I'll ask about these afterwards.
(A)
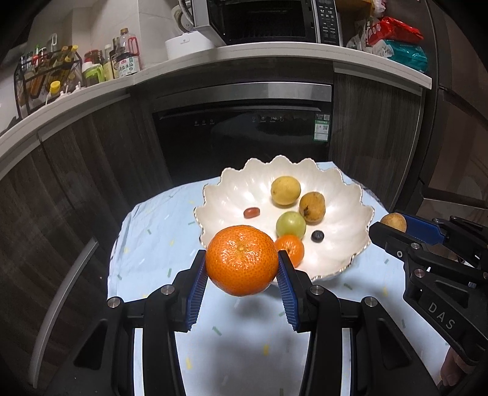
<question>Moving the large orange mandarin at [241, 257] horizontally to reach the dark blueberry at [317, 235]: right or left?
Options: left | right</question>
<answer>right</answer>
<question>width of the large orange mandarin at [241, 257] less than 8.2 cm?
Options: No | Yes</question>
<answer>Yes</answer>
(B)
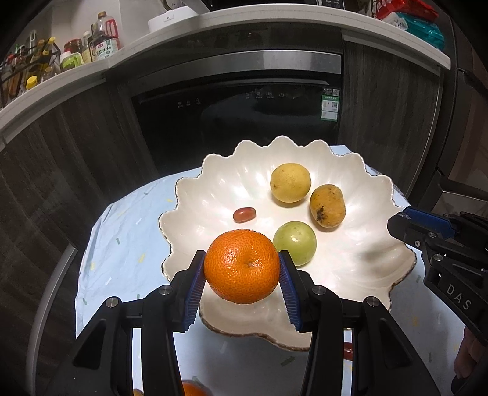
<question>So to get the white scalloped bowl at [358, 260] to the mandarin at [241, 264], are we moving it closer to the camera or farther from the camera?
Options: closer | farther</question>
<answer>closer</answer>
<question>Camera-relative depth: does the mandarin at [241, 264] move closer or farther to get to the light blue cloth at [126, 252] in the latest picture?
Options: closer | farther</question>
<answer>farther</answer>
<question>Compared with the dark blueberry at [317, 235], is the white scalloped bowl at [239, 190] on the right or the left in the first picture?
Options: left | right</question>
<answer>left</answer>
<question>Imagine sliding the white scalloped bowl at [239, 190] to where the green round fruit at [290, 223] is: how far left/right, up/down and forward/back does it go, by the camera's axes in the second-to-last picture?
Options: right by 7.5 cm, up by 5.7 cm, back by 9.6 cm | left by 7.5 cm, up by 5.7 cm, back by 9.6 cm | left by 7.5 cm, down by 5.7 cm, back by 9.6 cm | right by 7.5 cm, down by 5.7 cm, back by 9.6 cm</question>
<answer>right by 7.5 cm, down by 5.7 cm, back by 9.6 cm</answer>
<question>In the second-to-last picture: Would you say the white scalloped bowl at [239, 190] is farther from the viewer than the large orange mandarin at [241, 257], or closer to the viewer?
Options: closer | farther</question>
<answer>farther</answer>
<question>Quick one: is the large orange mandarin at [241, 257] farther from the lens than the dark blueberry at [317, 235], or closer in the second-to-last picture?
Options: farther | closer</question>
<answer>closer</answer>
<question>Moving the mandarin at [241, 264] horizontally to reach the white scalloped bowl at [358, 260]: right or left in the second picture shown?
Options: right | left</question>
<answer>right</answer>
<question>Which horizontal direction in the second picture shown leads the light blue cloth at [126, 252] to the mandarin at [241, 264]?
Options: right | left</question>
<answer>right</answer>
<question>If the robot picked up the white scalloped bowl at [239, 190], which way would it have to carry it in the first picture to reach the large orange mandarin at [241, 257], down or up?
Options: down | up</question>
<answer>down</answer>
